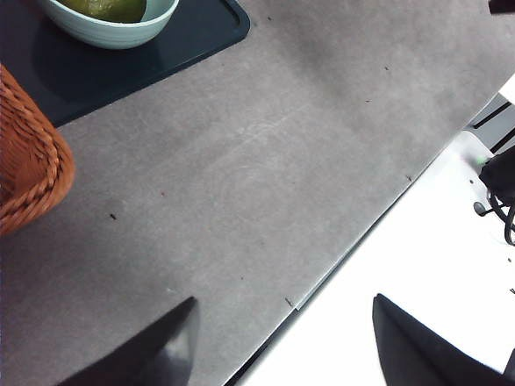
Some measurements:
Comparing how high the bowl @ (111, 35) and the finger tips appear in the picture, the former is higher.
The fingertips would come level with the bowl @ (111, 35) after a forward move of 25.0cm.
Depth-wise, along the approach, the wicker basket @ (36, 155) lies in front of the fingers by 14.4cm.
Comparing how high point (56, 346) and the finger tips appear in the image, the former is lower.
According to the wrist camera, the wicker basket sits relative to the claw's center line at 1.5cm up.
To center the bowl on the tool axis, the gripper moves 14.4cm left and 9.1cm up.
